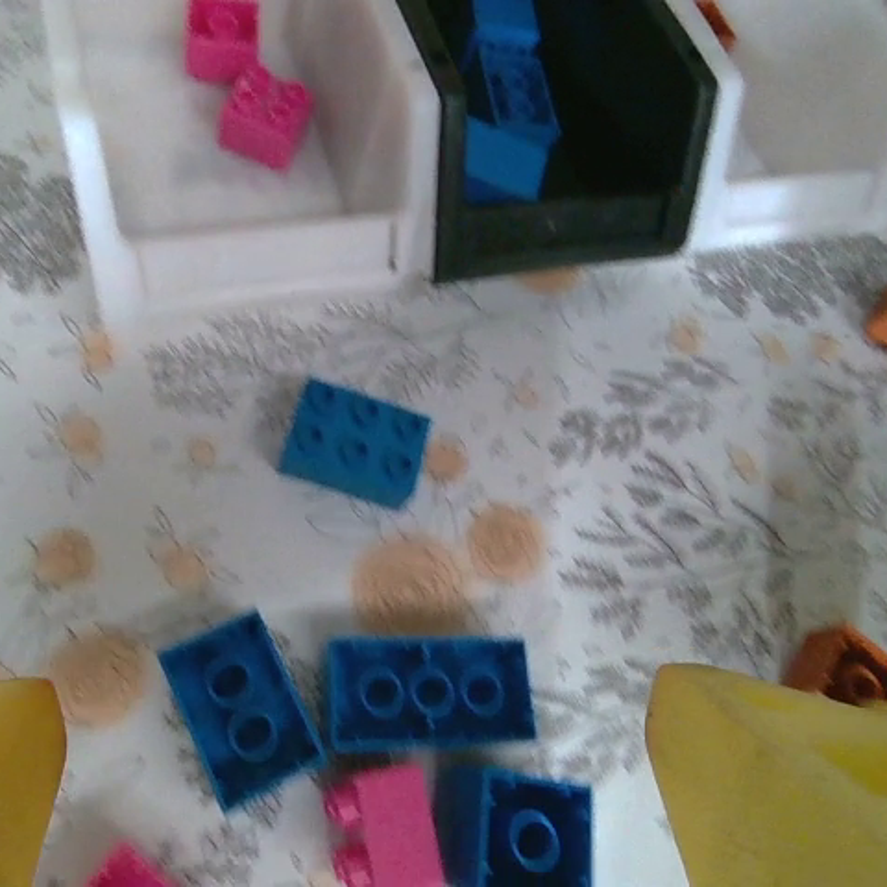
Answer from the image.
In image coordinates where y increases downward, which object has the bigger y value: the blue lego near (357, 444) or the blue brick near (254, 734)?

the blue brick

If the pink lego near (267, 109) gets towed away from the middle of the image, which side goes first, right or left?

left

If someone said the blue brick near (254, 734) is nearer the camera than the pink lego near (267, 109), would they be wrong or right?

right

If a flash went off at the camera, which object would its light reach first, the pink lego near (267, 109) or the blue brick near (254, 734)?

the blue brick

